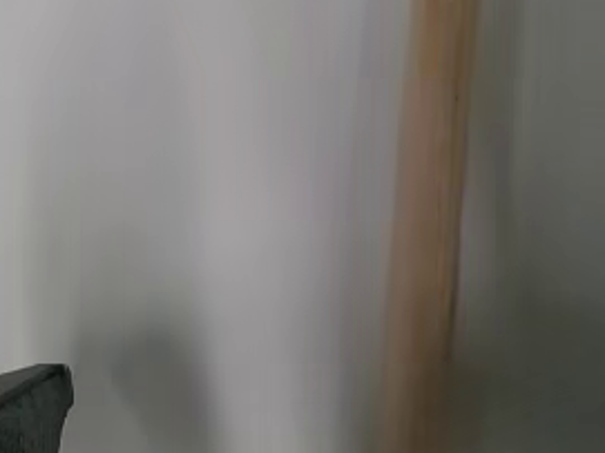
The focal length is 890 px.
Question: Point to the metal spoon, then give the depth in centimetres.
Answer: Not in the image

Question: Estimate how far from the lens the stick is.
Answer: About 10.5 centimeters

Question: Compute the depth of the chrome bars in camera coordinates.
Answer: Chrome bars not found

